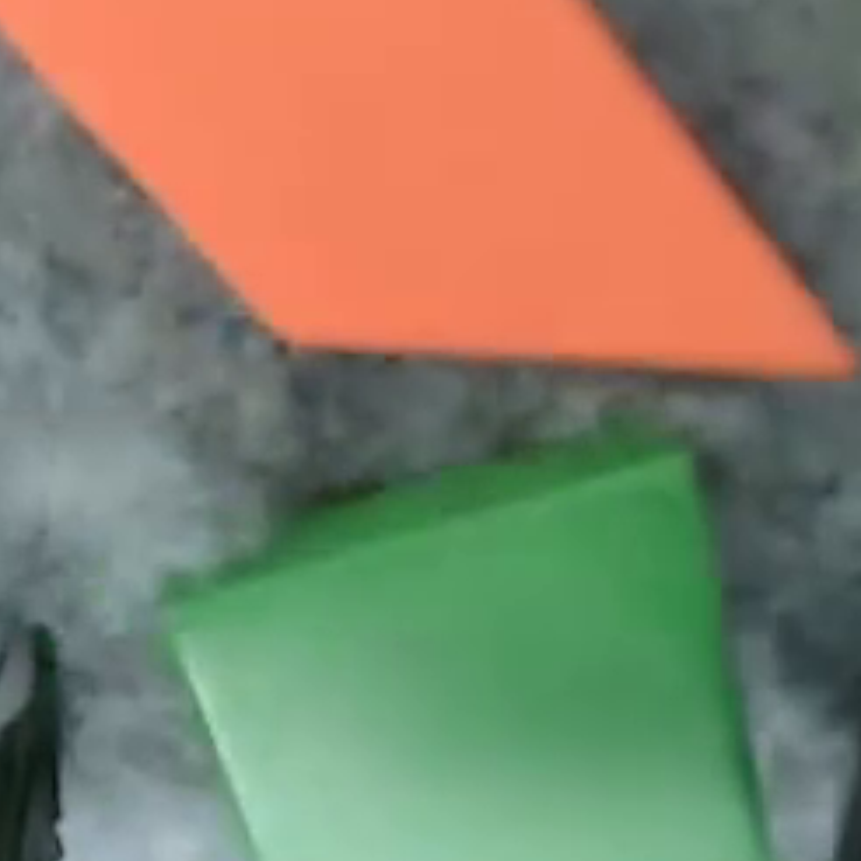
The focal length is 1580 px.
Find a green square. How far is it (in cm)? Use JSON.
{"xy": [470, 754], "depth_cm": 10.3}
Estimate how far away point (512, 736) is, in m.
0.102
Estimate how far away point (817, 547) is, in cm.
11.1
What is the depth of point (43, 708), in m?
0.111
